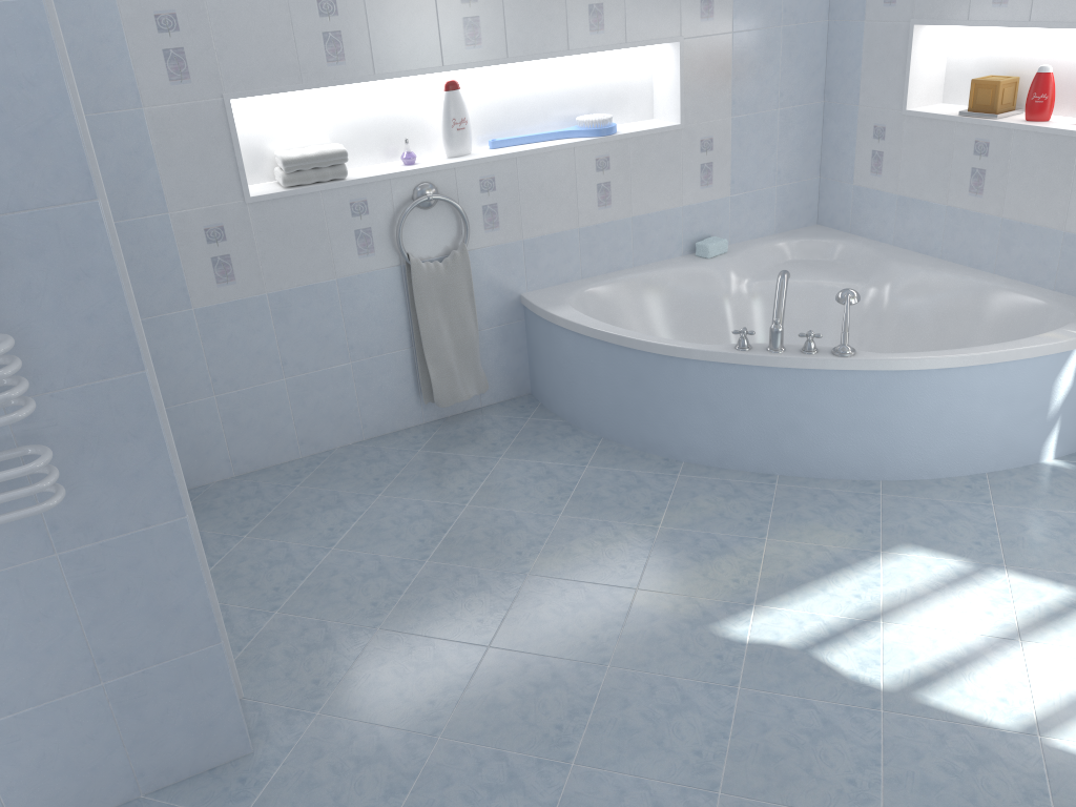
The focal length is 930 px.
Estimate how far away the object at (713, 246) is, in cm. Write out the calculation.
Opposite edges: (695, 247), (728, 247)
Physical size ≈ 14.4 cm
Apparent size = 728 − 695 = 33 px
Depth = focal length × physical size / apparent size = 930 × 14.4 / 33 = 405.8 cm
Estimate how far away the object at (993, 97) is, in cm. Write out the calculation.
Opposite edges: (961, 114), (1018, 77)
Physical size ≈ 25.5 cm
Apparent size = √((1018 − 961)² + (114 − 77)²) = 68 px
Depth = focal length × physical size / apparent size = 930 × 25.5 / 68 = 348.8 cm
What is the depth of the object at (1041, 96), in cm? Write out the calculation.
Opposite edges: (1048, 64), (1037, 121)
Physical size ≈ 20.4 cm
Apparent size = √((1048 − 1037)² + (121 − 64)²) = 58 px
Depth = focal length × physical size / apparent size = 930 × 20.4 / 58 = 327.1 cm
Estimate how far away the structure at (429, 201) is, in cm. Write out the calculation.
Opposite edges: (430, 183), (405, 263)
Physical size ≈ 31.2 cm
Apparent size = √((430 − 405)² + (263 − 183)²) = 84 px
Depth = focal length × physical size / apparent size = 930 × 31.2 / 84 = 345.4 cm
